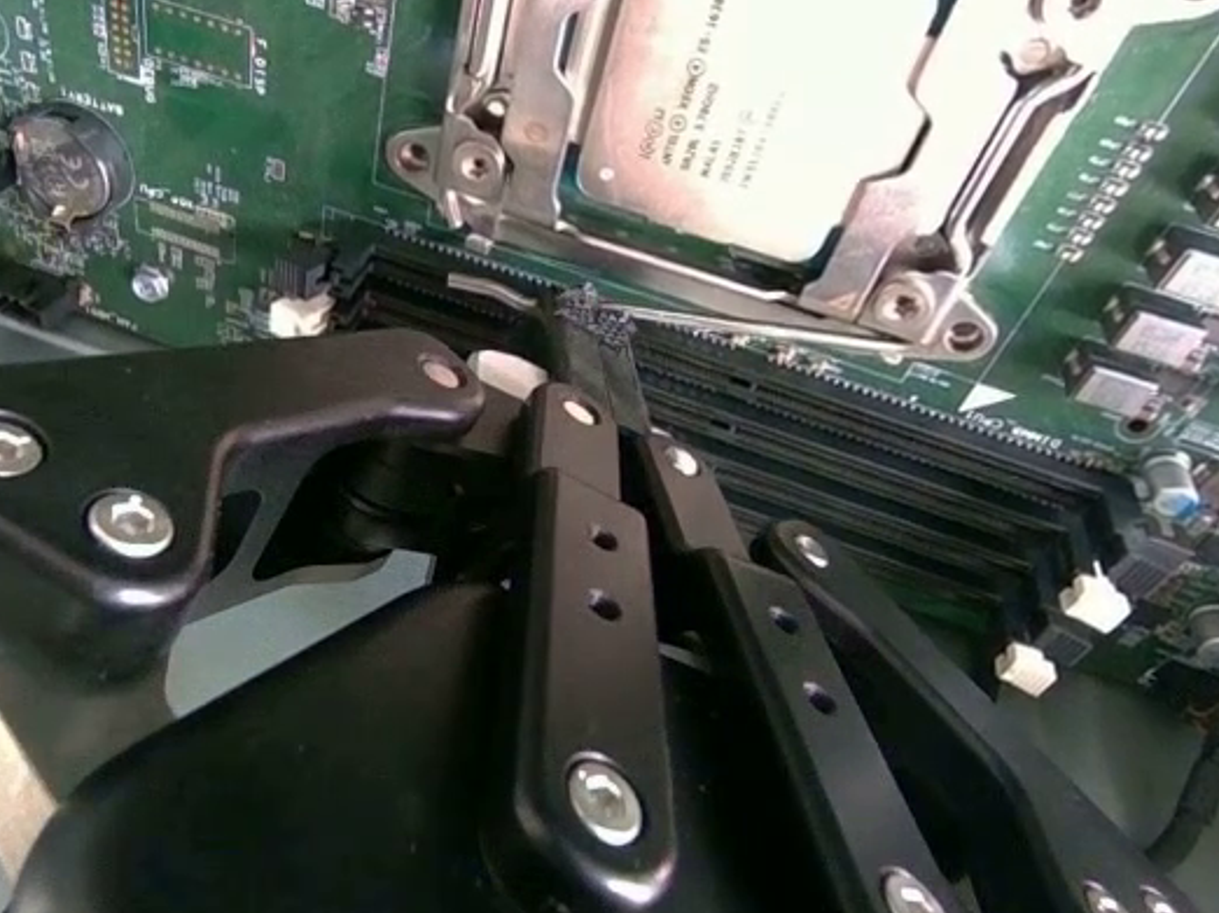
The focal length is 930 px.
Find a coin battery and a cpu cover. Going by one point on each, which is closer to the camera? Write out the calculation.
Coin battery: at (64, 164), depth: about 17.1 cm
Cpu cover: at (984, 136), depth: about 12.3 cm
Comparison: 12.3 < 17.1
Answer: cpu cover
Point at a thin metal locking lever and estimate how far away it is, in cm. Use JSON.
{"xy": [809, 335], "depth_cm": 15.1}
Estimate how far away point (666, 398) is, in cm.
16.7
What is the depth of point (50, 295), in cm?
19.5
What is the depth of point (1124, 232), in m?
0.130
